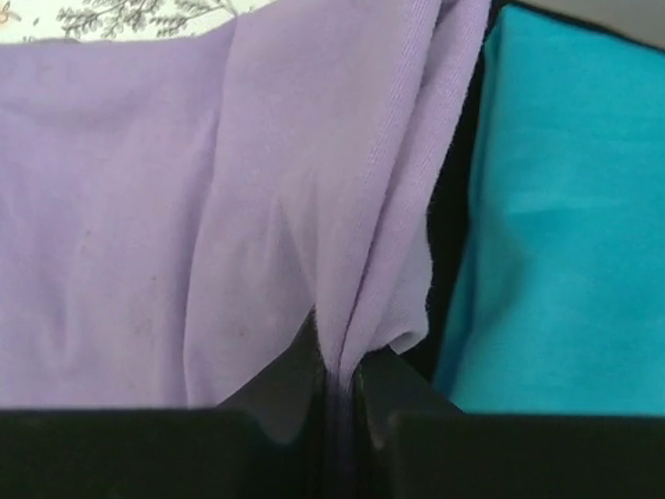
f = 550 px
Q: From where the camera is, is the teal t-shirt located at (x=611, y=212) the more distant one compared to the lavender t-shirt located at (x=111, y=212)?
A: no
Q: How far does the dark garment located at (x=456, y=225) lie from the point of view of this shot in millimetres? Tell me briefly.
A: Its depth is about 203 millimetres.
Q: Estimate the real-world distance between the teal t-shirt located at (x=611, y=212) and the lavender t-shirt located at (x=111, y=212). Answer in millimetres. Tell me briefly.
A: I get 196 millimetres.
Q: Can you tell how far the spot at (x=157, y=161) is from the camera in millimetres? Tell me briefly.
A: 233 millimetres.
